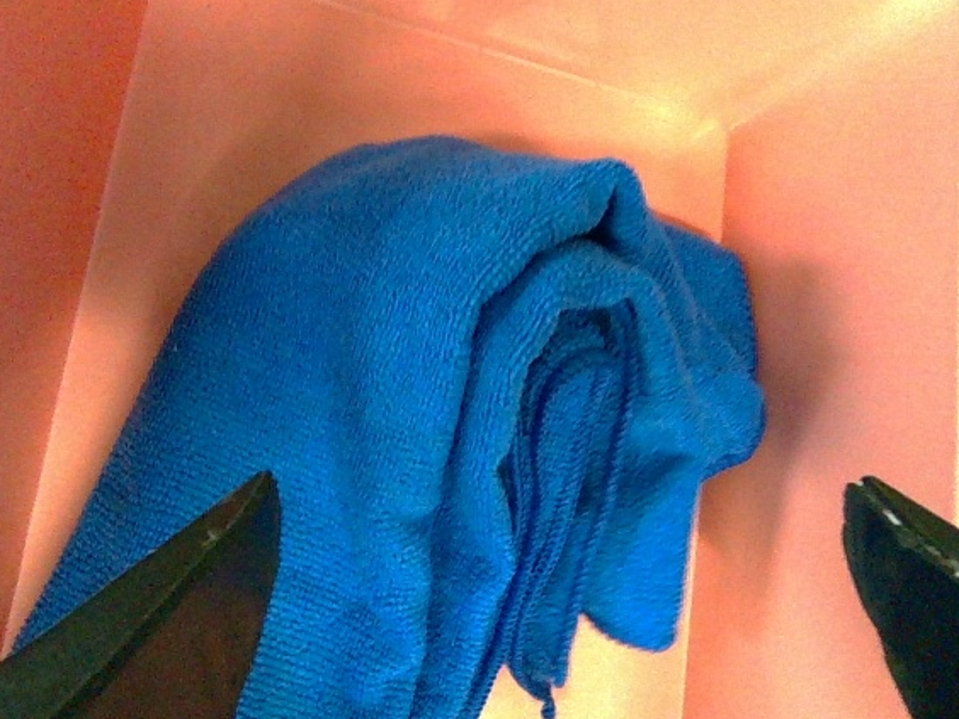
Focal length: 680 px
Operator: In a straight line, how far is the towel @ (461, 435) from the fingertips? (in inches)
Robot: 2.8 inches from the fingertips.
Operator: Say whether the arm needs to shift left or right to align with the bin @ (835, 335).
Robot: Should be right.
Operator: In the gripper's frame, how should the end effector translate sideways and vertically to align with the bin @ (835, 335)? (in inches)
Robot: You'd move 3.7 inches right and 1.2 inches down.
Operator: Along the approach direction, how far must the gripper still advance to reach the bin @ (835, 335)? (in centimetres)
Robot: The bin @ (835, 335) is 10.3 centimetres ahead.
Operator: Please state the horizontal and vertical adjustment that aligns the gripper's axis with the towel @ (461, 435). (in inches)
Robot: Shift 0.7 inches left and 1.4 inches down.
